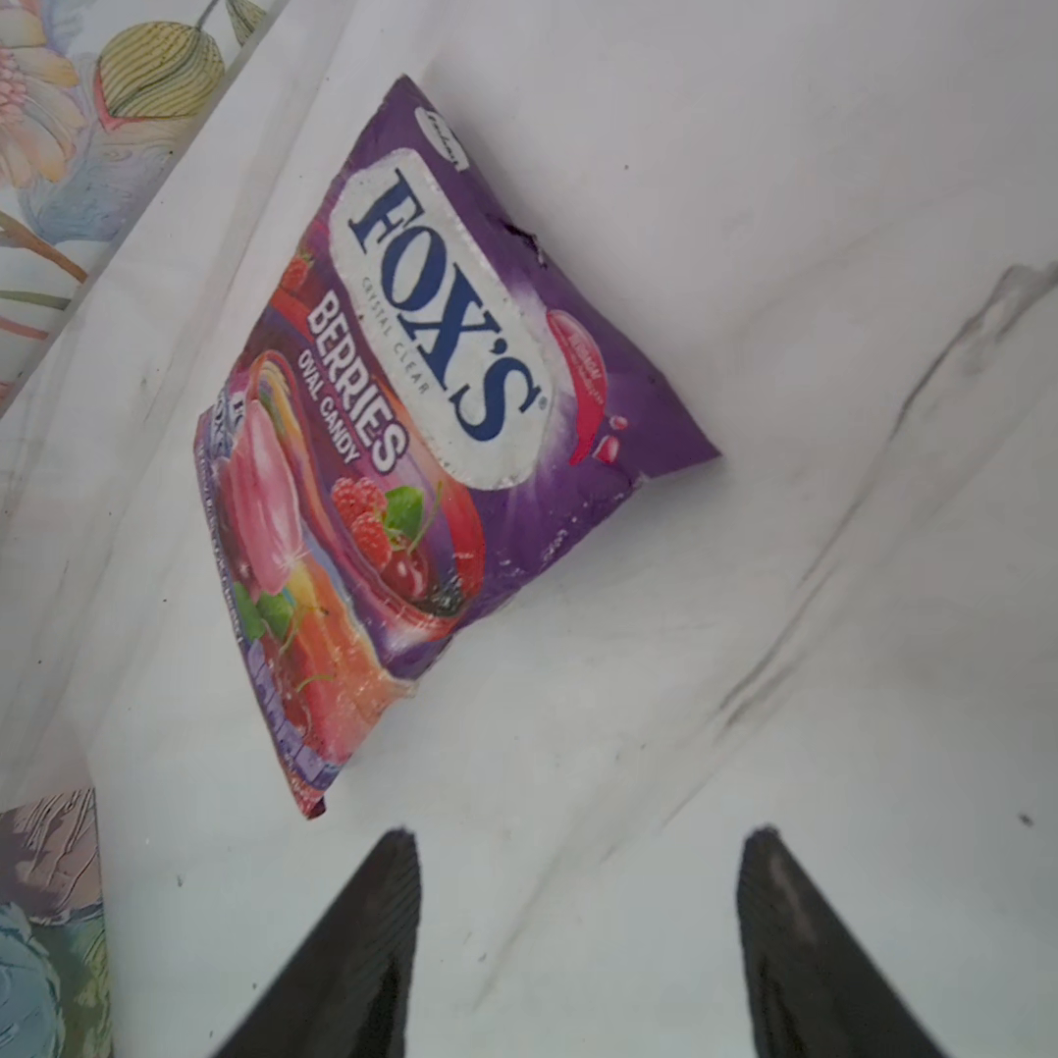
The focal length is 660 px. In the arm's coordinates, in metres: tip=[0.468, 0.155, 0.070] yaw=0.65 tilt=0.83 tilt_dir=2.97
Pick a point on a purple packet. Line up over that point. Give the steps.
Purple packet: at (436, 419)
Spot straight below the gripper: (709, 777)
Offset right in the picture ≈ -0.053 m
Offset up in the picture ≈ 0.072 m
Picture right, in the arm's axes = (cos(yaw), sin(yaw)) = (cos(0.65), sin(0.65)) = (0.796, 0.605)
Picture up, in the arm's axes = (-sin(yaw), cos(yaw)) = (-0.605, 0.796)
Move = offset right × picture right + offset up × picture up = -0.053 × (0.796, 0.605) + 0.072 × (-0.605, 0.796) = (-0.086, 0.025) m
New position = tip + move = (0.468, 0.155) + (-0.086, 0.025) = (0.382, 0.180) m
Length of the move = √((-0.086)² + 0.025²) = 0.090 m
Lined up to begin with (within 0.02 m)? 0.090 ≥ 0.02, so no
